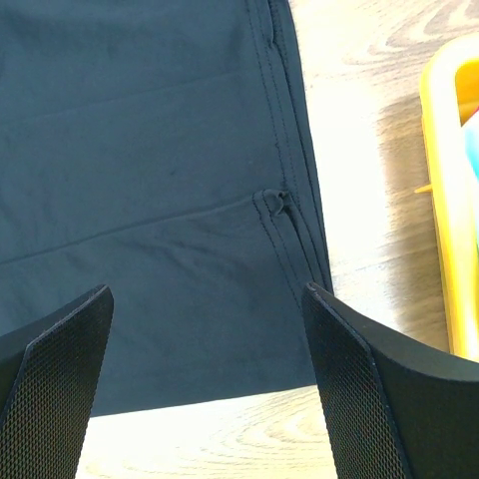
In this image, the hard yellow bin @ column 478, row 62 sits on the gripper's right.
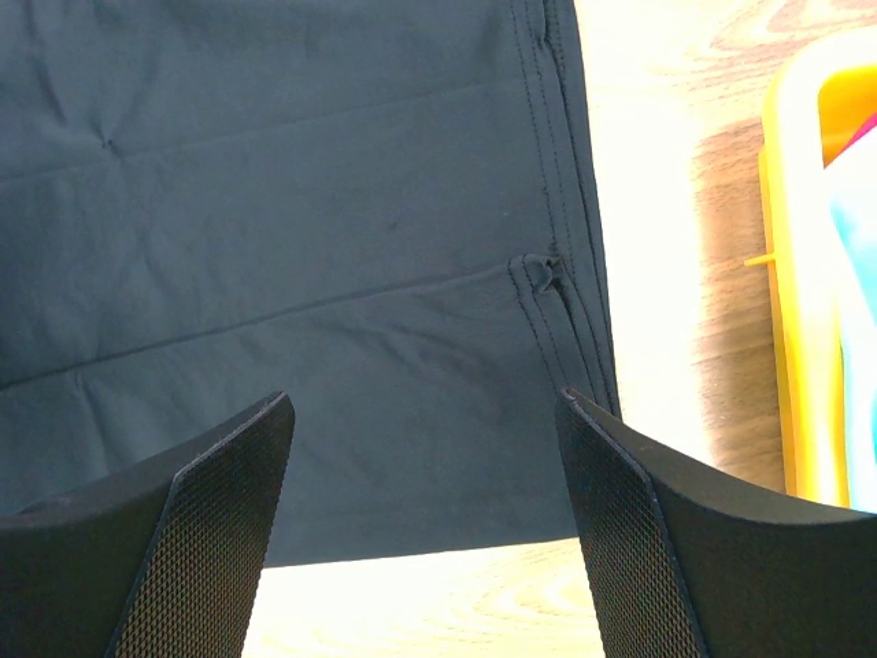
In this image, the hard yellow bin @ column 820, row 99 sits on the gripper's right.
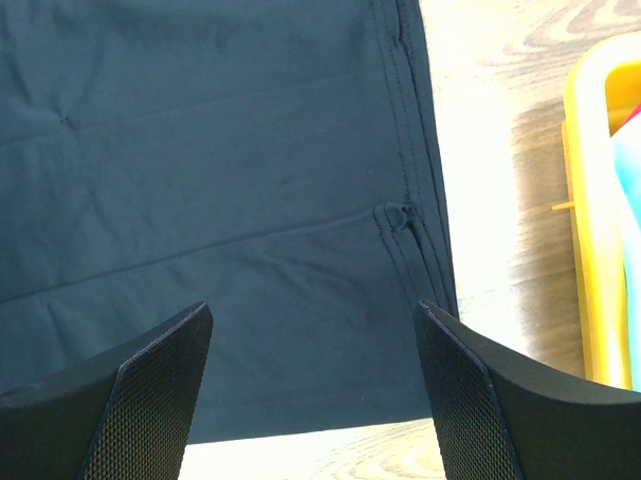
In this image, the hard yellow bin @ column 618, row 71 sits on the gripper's right.
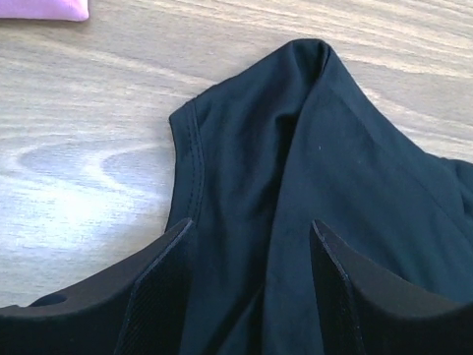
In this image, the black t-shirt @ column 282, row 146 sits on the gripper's right.
